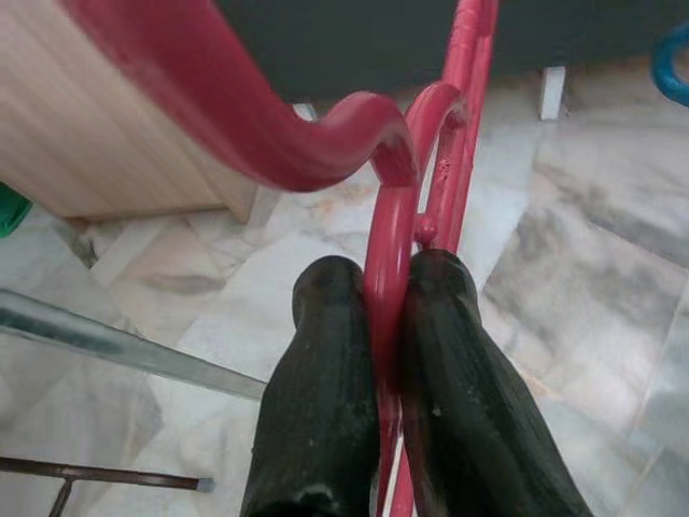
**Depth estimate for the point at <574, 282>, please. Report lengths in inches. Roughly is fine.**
Looks like 31 inches.

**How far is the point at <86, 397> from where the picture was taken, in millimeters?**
I'd say 936 millimeters.

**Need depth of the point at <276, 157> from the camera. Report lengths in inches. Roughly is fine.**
The camera is 3 inches from the point at <276, 157>.

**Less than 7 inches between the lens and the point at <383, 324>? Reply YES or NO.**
YES

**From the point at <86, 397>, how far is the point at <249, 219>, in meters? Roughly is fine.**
approx 0.53 meters

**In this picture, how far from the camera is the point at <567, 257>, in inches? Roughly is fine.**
Somewhere near 32 inches.

